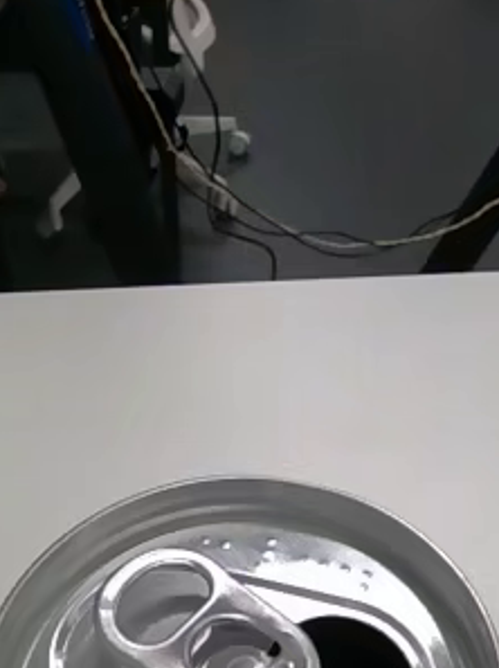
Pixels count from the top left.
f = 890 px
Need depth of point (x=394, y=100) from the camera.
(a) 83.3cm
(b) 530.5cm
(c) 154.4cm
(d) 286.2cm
d

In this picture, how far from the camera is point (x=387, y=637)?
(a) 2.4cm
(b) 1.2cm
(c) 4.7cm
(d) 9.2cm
d

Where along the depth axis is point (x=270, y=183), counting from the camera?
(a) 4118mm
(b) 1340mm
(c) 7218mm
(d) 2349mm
d

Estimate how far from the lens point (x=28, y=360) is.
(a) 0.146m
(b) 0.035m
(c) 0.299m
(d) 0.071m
c

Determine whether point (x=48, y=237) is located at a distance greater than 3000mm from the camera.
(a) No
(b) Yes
a

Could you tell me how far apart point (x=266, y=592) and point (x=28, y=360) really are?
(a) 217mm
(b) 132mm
a

